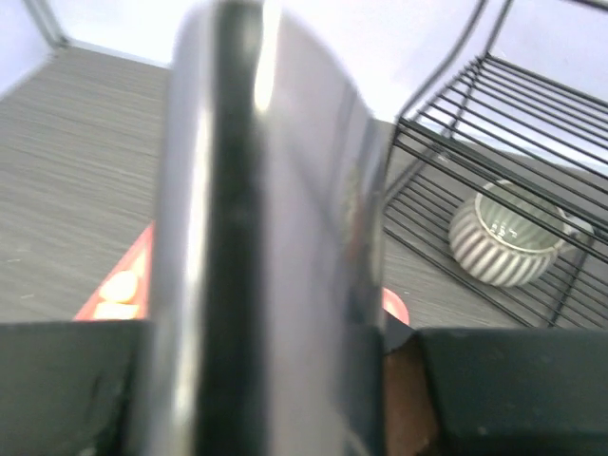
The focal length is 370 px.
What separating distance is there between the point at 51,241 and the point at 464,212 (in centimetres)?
46.6

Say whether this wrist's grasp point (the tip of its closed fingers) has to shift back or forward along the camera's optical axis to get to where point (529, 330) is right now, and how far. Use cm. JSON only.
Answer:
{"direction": "back", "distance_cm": 11.4}

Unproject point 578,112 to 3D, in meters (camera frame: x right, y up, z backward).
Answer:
(0.360, 0.152, -0.486)

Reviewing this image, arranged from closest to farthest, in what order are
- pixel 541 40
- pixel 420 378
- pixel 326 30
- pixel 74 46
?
1. pixel 420 378
2. pixel 541 40
3. pixel 326 30
4. pixel 74 46

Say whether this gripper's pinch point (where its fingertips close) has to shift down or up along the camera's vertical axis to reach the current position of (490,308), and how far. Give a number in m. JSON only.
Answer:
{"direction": "down", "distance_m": 0.069}

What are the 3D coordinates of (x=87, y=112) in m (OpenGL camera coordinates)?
(-0.336, 0.177, -0.568)

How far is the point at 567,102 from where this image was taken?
483mm

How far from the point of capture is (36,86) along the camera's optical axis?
0.604 m

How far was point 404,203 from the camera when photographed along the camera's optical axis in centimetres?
46.4

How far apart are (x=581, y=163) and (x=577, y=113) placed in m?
0.071

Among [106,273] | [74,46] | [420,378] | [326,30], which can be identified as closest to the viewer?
[420,378]

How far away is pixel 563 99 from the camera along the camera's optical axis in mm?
483

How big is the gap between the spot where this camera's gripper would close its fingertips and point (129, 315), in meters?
0.286

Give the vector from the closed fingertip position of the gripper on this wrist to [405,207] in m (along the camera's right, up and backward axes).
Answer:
(0.128, 0.043, -0.318)

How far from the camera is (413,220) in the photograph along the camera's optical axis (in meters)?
0.451

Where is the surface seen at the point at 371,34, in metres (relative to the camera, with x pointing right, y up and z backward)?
(0.091, 0.265, -0.509)

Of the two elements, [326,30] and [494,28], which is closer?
[494,28]

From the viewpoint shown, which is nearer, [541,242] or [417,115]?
[417,115]

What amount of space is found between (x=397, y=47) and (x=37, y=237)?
1.714 feet

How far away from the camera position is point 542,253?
329 millimetres

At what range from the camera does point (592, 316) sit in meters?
0.388

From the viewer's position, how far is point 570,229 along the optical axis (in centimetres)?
35.4

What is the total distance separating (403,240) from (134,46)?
0.596 m

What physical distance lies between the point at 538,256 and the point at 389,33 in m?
0.346

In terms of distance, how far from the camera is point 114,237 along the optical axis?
0.441m

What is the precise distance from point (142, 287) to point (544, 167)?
1.773ft

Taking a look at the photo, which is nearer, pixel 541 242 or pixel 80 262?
pixel 541 242
